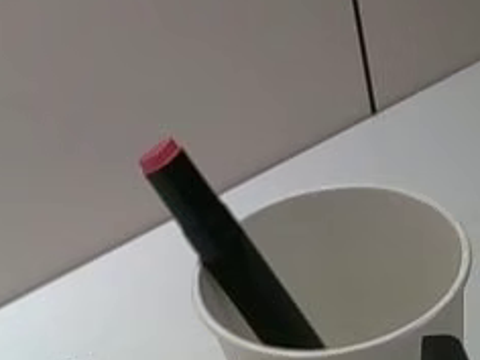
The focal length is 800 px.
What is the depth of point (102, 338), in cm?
42.2
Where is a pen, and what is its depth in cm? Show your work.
Pixel: (228, 253)
Edges: (204, 272), (248, 239)
Span in the image = √((248 − 204)² + (272 − 239)²) = 55 px
Real span ≈ 1.7 cm
Depth = focal length × real span / span in the image = 800 × 1.7 / 55 = 24.7 cm
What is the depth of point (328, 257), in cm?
28.8
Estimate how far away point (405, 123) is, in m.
0.551
